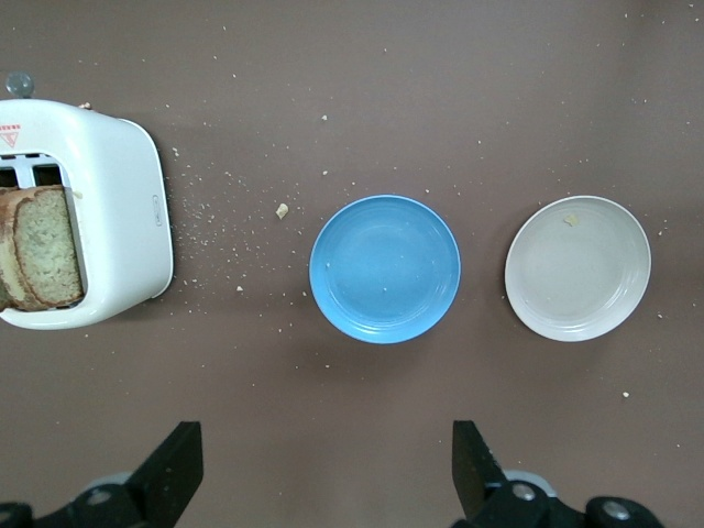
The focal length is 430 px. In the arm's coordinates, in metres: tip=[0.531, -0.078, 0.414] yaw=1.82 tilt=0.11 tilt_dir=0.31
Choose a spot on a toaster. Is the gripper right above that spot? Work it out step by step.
Toaster: at (101, 156)
Spot straight below the gripper: (346, 253)
Error right in the image ≈ -0.235 m
Error up in the image ≈ 0.122 m
Image right, in the arm's axes = (cos(yaw), sin(yaw)) = (cos(1.82), sin(1.82)) = (-0.247, 0.969)
Image up, in the arm's axes = (-sin(yaw), cos(yaw)) = (-0.969, -0.247)
Move = error right · image right + error up · image up = -0.235 · (-0.247, 0.969) + 0.122 · (-0.969, -0.247) = (-0.060, -0.258) m
New position = tip + move = (0.531, -0.078) + (-0.060, -0.258) = (0.471, -0.336) m
Distance to move = √((-0.060)² + (-0.258)²) = 0.265 m
Lined up (within 0.02 m)? 0.265 ≥ 0.02, so no
